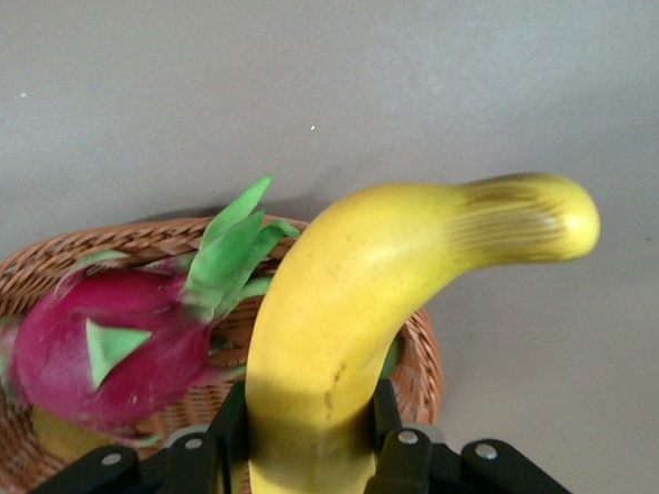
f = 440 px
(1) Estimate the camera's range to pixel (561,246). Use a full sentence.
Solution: The depth of pixel (561,246) is 4.0 in.
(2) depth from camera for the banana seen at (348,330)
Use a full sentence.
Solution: From where the picture was taken, the banana seen at (348,330) is about 4.5 in away.
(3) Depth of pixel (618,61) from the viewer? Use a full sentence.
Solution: In camera coordinates, pixel (618,61) has a depth of 12.3 in.
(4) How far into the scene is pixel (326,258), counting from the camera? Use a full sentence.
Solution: The picture puts pixel (326,258) at a depth of 4.5 in.
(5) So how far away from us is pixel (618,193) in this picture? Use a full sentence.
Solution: The z-distance from the camera to pixel (618,193) is 13.2 in.
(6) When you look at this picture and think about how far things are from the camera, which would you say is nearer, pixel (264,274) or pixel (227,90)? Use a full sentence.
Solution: Of pixel (227,90) and pixel (264,274), the one nearer the lens is pixel (264,274).
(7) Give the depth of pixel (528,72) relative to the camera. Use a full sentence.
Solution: The camera's distance to pixel (528,72) comes out to 12.4 in.
